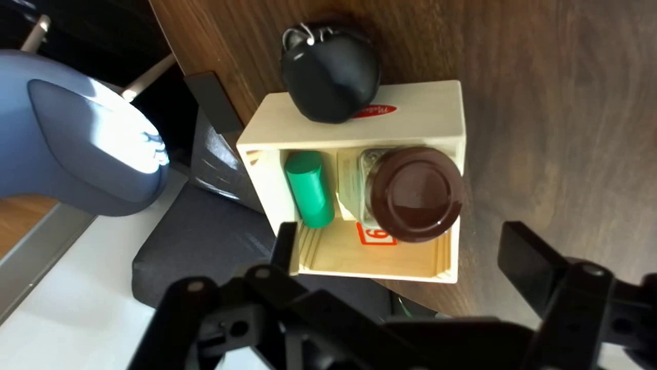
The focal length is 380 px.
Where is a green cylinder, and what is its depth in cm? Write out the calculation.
Position in the image: (304, 167)
Endpoints: (293, 194), (327, 184)
Span in the image = √((327 − 293)² + (194 − 184)²) = 35 px
Real span ≈ 2.8 cm
Depth = focal length × real span ÷ span in the image = 380 × 2.8 ÷ 35 = 30.4 cm
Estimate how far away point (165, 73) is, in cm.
154.3
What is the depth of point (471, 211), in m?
0.312
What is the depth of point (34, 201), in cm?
152.3
